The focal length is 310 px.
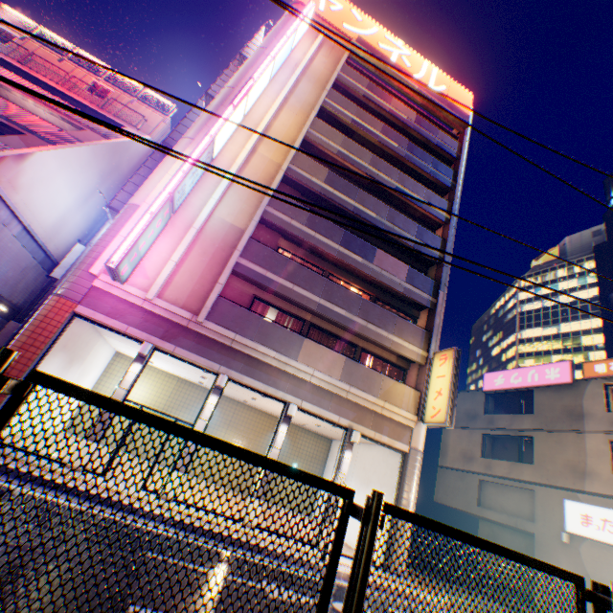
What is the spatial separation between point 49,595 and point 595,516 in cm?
2086

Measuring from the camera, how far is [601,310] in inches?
1779

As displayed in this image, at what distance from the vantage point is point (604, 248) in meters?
48.9

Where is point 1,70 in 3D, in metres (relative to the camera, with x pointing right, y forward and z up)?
(-16.25, 16.33, 12.58)

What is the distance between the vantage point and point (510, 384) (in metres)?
21.4

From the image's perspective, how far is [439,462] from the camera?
955 inches

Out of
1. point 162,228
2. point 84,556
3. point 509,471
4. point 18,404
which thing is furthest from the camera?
point 509,471

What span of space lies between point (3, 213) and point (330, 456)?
1979 centimetres

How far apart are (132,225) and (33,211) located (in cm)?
541

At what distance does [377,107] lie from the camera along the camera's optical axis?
67.1 feet

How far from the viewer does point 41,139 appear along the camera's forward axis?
13.2 meters

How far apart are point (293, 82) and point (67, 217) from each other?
47.1ft

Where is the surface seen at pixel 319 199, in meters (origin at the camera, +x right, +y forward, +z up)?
(0.72, 17.11, 5.96)

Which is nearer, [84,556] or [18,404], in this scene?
[18,404]

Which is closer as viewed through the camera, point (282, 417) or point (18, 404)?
point (18, 404)

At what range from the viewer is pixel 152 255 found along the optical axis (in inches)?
472

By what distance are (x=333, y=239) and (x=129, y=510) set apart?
12.8m

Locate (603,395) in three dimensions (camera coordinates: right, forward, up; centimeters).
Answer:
(1609, 1658, -479)

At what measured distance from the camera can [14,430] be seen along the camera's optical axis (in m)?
10.5

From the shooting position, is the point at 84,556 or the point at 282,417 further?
the point at 282,417

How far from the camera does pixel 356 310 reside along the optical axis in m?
14.4

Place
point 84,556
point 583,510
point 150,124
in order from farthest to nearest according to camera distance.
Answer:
point 150,124 > point 583,510 > point 84,556

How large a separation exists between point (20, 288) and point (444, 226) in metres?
23.2
